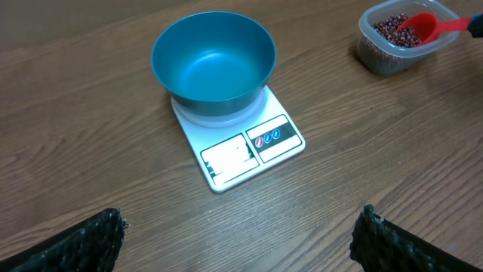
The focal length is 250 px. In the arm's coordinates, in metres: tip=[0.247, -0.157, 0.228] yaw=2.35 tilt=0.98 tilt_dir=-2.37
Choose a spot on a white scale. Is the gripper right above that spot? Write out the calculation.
White scale: at (244, 140)
Where the gripper would land: (237, 261)
Offset right in the image ≈ 0.007 m
Offset up in the image ≈ 0.156 m
Image right, in the arm's axes = (cos(yaw), sin(yaw)) = (cos(2.35), sin(2.35)) = (-0.703, 0.711)
Image up, in the arm's axes = (-sin(yaw), cos(yaw)) = (-0.711, -0.703)
Move = offset right × image right + offset up × image up = 0.007 × (-0.703, 0.711) + 0.156 × (-0.711, -0.703) = (-0.116, -0.105) m
Goal = tip + move = (0.247, -0.157) + (-0.116, -0.105) = (0.131, -0.262) m
Distance to move = √((-0.116)² + (-0.105)²) = 0.156 m
Lined up (within 0.02 m)? 0.156 ≥ 0.02, so no
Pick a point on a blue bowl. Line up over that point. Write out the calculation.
Blue bowl: at (213, 57)
Where the gripper would land: (237, 261)
Offset right in the image ≈ -0.044 m
Offset up in the image ≈ 0.295 m
Image right, in the arm's axes = (cos(yaw), sin(yaw)) = (cos(2.35), sin(2.35)) = (-0.703, 0.711)
Image up, in the arm's axes = (-sin(yaw), cos(yaw)) = (-0.711, -0.703)
Move = offset right × image right + offset up × image up = -0.044 × (-0.703, 0.711) + 0.295 × (-0.711, -0.703) = (-0.179, -0.239) m
Goal = tip + move = (0.247, -0.157) + (-0.179, -0.239) = (0.068, -0.396) m
Distance to move = √((-0.179)² + (-0.239)²) = 0.299 m
Lined up to begin with (within 0.02 m)? 0.299 ≥ 0.02, so no
